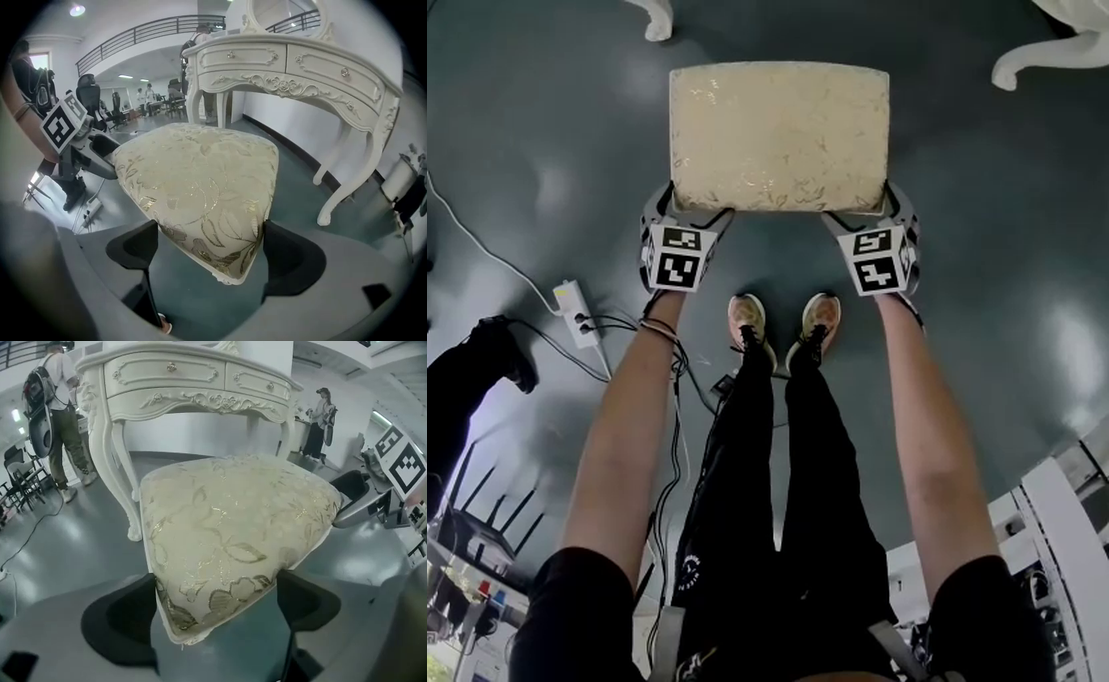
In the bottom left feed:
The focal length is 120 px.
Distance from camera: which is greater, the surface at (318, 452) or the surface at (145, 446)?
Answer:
The surface at (318, 452).
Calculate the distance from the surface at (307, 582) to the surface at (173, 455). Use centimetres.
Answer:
172 cm.
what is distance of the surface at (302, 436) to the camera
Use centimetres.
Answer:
226 cm.
